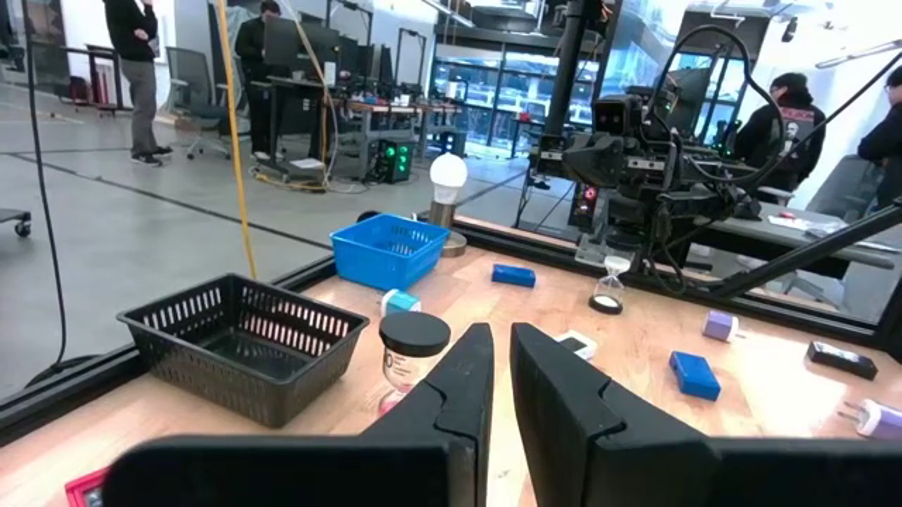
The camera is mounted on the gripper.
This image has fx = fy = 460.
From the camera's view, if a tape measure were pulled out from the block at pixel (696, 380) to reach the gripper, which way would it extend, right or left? left
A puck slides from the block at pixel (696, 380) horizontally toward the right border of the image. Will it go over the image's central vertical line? no
